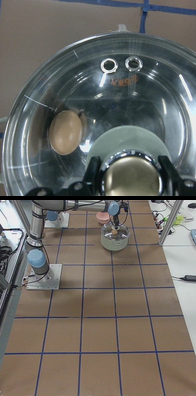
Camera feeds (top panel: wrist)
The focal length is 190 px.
> To pick up the egg at (x=66, y=132), how wide is it across?
Side to side, the width of the egg at (x=66, y=132) is about 43 mm.
> Let me know the depth of the knob at (x=130, y=180).
From where the picture was taken, the knob at (x=130, y=180) is about 125 mm away.
> camera to the egg at (x=66, y=132) distance pls
The z-distance from the camera to the egg at (x=66, y=132) is 244 mm.
